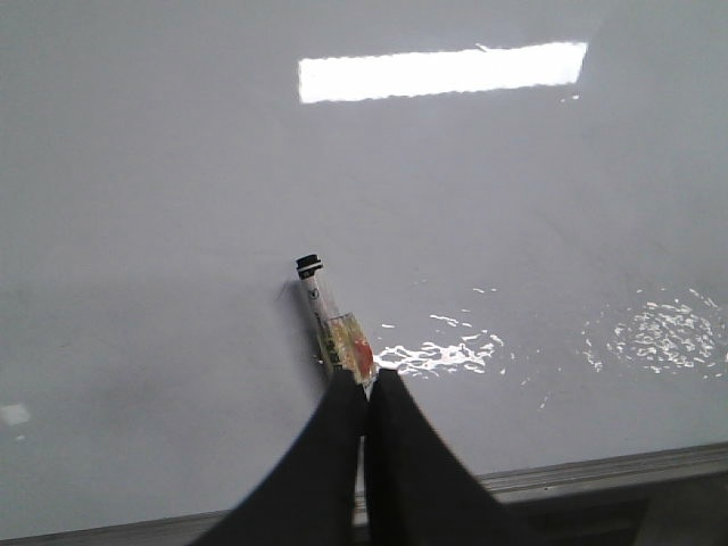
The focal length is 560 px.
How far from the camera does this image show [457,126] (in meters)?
0.38

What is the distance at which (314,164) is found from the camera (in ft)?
1.18

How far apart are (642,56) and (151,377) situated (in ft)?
1.29

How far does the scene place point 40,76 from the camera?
345mm

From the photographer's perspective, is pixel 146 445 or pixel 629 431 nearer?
pixel 146 445

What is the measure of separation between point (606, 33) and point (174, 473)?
1.336ft

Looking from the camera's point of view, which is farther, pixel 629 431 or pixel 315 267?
pixel 629 431

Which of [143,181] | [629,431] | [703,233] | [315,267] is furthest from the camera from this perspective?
[703,233]

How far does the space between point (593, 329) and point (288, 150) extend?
0.761 ft

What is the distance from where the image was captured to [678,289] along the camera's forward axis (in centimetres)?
38.7

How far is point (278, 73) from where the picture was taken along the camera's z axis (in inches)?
14.42

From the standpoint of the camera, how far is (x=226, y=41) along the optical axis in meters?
0.36

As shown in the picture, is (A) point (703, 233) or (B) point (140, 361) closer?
(B) point (140, 361)

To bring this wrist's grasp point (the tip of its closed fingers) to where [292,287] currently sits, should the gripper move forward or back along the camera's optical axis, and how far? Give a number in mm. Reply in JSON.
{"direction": "forward", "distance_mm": 231}

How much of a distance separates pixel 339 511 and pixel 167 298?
29.2 centimetres

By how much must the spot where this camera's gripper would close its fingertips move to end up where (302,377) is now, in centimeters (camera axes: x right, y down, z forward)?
(-3.8, 4.4, 22.3)

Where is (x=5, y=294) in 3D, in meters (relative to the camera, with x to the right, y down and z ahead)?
(-0.205, 0.025, 0.323)

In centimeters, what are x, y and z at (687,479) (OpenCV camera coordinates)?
(20.9, 14.8, 36.6)

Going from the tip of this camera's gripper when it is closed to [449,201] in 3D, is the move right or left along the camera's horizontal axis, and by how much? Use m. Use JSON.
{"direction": "right", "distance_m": 0.057}

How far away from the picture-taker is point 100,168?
1.120 feet

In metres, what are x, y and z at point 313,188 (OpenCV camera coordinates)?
(-0.033, -0.040, 0.358)

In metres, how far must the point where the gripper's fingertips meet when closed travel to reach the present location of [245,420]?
0.24

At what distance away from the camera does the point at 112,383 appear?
1.063ft

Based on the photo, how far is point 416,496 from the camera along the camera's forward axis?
0.07 m

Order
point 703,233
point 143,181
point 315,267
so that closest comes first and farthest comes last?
point 315,267 → point 143,181 → point 703,233

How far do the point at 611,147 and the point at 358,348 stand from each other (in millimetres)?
227

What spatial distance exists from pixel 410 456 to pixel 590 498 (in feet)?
1.09
